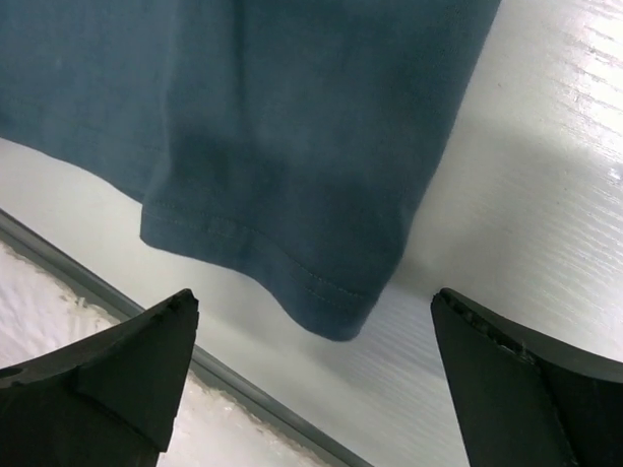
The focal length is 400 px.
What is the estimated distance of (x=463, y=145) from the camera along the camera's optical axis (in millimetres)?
127

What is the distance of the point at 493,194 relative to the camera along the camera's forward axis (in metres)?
0.129

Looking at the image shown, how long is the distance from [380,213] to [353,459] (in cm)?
14.1

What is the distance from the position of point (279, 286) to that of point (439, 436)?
3.85 inches

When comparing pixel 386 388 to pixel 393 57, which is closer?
pixel 393 57

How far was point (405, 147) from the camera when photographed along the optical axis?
0.132 m

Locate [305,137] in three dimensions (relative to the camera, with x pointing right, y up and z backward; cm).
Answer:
(-0.2, 3.5, -14.6)

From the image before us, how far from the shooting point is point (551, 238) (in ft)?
0.414

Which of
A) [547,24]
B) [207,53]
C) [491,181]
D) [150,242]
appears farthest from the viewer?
[150,242]

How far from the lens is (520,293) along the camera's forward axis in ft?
0.448

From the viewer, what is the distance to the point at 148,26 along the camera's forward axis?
6.11 inches

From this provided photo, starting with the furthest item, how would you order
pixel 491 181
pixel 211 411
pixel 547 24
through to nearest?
pixel 211 411 > pixel 491 181 > pixel 547 24

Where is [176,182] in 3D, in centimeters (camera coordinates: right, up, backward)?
(-5.5, 2.1, -16.3)

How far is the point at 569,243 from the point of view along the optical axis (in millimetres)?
124

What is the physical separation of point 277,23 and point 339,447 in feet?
0.650

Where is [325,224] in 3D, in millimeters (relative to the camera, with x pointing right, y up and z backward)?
(5, 3, -152)

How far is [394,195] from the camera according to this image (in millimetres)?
139

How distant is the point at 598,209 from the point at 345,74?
8.9 centimetres

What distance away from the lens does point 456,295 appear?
13.2 cm

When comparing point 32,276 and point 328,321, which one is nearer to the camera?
point 328,321

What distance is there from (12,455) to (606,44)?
0.155 meters

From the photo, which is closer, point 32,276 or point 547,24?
point 547,24

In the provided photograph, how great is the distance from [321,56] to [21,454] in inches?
4.98
